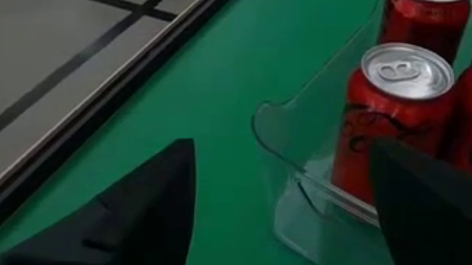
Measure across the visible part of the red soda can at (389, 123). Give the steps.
Physical span ≈ 5.7 cm
Edges: (346, 109), (440, 140)
Span in pixels = √((440 - 346)² + (140 - 109)²) = 99 px
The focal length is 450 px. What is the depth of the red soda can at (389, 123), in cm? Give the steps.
Distance from the camera = focal length × physical span / span in pixels = 450 × 5.7 / 99 = 25.9 cm
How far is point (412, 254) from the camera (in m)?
0.084
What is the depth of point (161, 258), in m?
0.077
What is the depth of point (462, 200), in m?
0.072
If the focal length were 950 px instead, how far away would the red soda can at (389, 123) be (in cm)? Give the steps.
Distance from the camera = focal length × physical span / span in pixels = 950 × 5.7 / 99 = 54.7 cm
